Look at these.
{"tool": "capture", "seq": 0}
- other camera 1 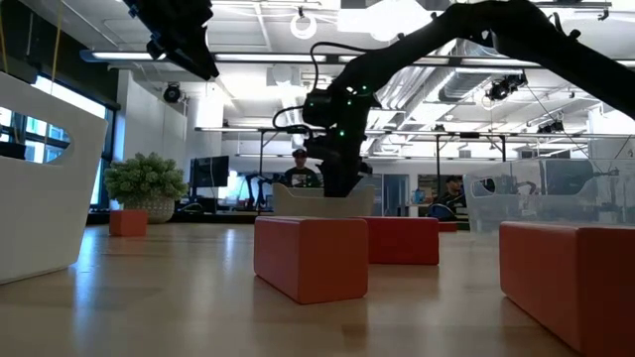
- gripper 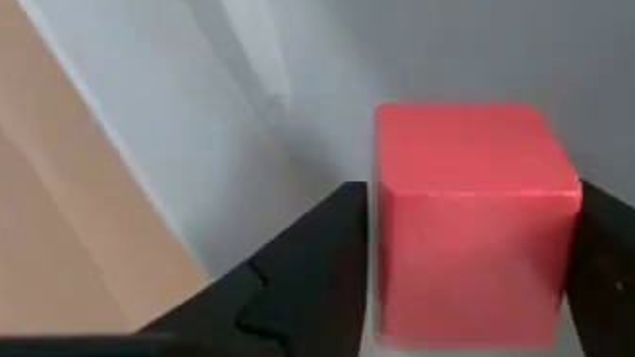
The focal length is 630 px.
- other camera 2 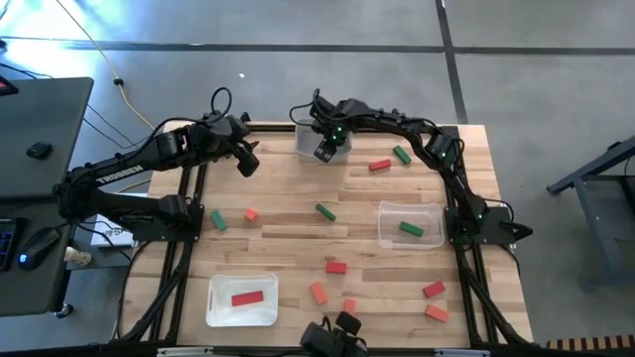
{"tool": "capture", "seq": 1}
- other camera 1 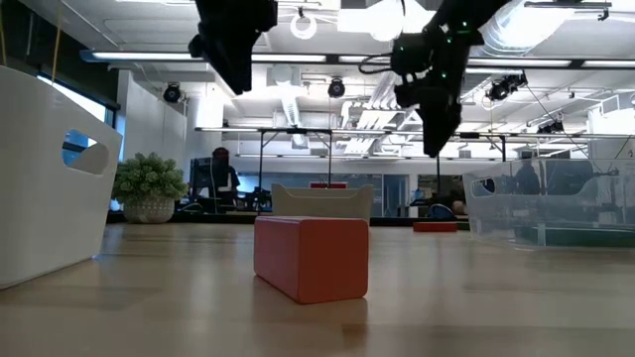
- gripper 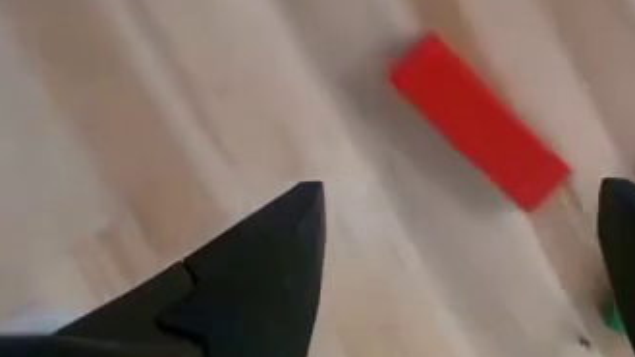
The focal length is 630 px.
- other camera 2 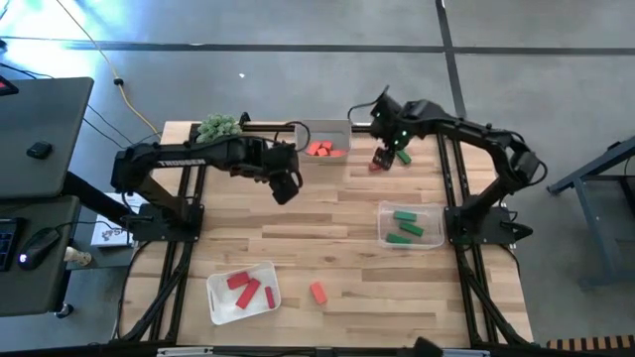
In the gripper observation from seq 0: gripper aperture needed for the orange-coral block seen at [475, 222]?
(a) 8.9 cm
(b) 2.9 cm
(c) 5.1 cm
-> b
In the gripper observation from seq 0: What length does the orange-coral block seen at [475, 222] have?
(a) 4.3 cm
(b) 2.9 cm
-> a
